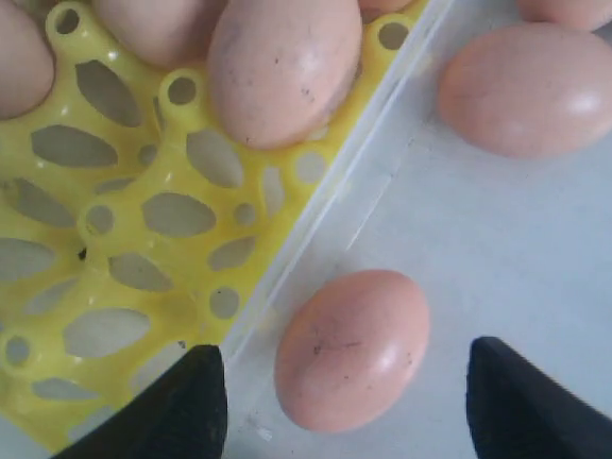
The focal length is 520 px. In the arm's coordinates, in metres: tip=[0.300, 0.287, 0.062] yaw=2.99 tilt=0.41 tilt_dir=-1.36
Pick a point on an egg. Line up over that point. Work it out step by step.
Egg: at (353, 349)
Going straight down, the gripper lands at: (359, 351)
Gap right in the image: about -0.002 m
Gap up in the image: about 0.001 m
Image right, in the arm's axes = (cos(yaw), sin(yaw)) = (cos(2.99), sin(2.99)) = (-0.989, 0.151)
Image up, in the arm's axes = (-sin(yaw), cos(yaw)) = (-0.151, -0.989)
Move = gap right * image right + gap up * image up = -0.002 * (-0.989, 0.151) + 0.001 * (-0.151, -0.989) = (0.002, -0.001) m
Target = tip + move = (0.300, 0.287) + (0.002, -0.001) = (0.302, 0.286) m
Length of the move = sqrt(0.002^2 + (-0.001)^2) = 0.002 m
Already lined up (within 0.02 m)? 0.002 < 0.02, so yes
